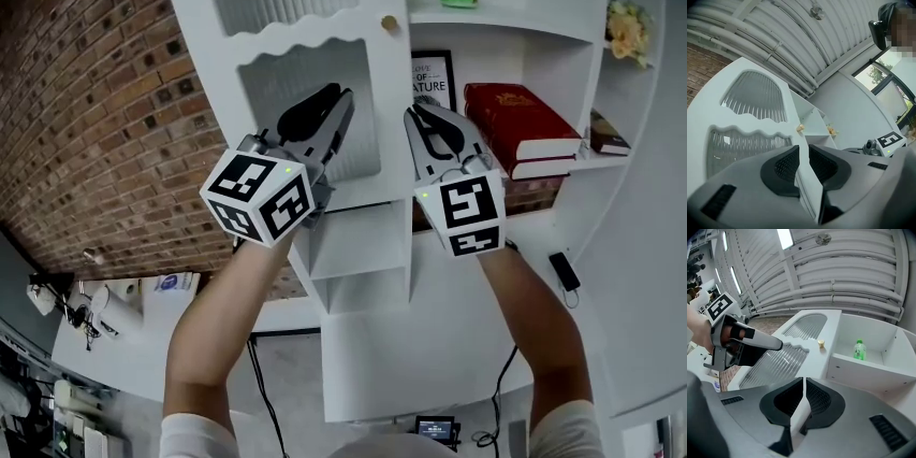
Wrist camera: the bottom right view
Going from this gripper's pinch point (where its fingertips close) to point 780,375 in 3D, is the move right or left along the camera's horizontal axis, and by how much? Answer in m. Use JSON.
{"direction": "left", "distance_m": 0.062}

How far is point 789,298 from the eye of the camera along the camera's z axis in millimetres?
1243

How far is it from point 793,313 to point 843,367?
57.84 inches

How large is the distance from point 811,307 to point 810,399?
1200mm

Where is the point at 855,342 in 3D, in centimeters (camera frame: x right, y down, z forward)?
(38.6, -0.6, 40.3)

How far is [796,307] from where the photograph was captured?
1.22 m

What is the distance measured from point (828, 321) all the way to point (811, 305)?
947 mm

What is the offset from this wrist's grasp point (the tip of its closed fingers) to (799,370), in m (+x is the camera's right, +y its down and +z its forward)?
(-0.007, 0.017, 0.065)

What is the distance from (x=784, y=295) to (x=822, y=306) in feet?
2.41

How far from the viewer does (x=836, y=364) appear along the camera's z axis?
20.8 centimetres

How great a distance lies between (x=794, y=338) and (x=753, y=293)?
9.775 ft

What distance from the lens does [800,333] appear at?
0.30 m

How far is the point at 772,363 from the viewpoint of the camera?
221 millimetres

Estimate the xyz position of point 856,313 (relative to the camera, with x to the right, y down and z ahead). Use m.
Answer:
(0.788, -0.435, 0.753)

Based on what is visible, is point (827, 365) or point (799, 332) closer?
point (827, 365)

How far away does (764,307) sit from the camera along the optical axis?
66.92 inches

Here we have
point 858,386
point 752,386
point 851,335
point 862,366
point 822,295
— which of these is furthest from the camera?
point 822,295

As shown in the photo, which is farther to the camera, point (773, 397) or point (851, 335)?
point (851, 335)

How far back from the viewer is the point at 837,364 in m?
0.20

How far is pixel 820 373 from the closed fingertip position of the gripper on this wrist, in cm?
6.5

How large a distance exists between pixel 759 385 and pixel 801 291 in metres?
1.20

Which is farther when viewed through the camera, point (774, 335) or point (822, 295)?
point (822, 295)

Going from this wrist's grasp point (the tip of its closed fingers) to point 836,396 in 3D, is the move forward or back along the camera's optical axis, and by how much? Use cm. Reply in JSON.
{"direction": "back", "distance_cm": 5.5}

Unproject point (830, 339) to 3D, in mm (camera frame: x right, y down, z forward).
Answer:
(97, -13, 215)

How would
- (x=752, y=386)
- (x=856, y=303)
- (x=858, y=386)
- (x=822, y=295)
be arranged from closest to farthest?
(x=752, y=386)
(x=858, y=386)
(x=856, y=303)
(x=822, y=295)

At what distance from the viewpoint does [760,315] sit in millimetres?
2309

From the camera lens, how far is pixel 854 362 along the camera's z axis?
15.7 centimetres
